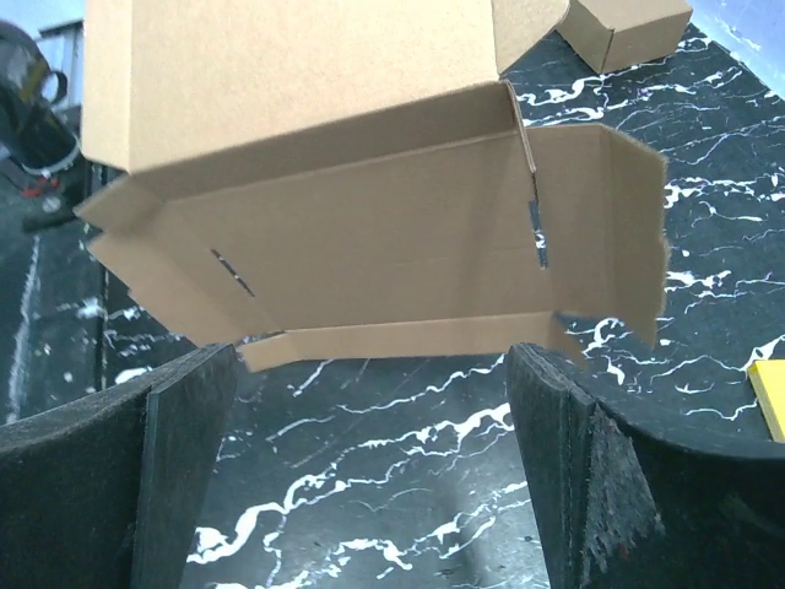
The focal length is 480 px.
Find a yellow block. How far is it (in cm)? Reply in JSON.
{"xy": [767, 373], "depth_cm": 33.7}
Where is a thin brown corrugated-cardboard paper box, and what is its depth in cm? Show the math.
Location: (334, 166)
Edge pixels: (111, 185), (662, 185)
Size in the image = 662 − 111 = 551 px
Actual size ≈ 25.8 cm
Depth = focal length × actual size / size in the image = 480 × 25.8 / 551 = 22.5 cm
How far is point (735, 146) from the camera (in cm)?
46.3
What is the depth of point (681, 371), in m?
0.357
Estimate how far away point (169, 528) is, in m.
0.106
